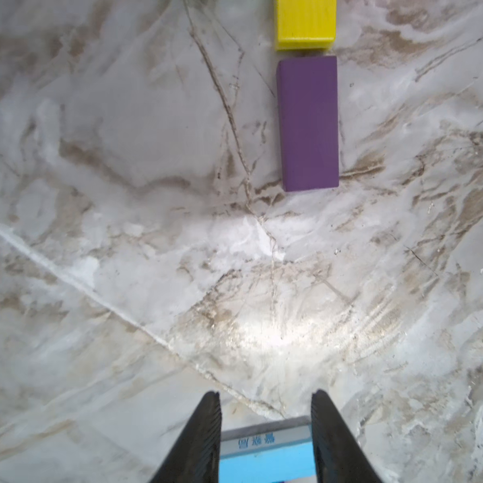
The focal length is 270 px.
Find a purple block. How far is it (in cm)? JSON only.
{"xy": [306, 74], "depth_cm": 13.5}
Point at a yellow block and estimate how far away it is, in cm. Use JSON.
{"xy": [306, 19], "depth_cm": 13.0}
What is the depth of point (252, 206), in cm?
16.1
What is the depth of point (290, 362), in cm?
18.7
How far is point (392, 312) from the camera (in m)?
0.185
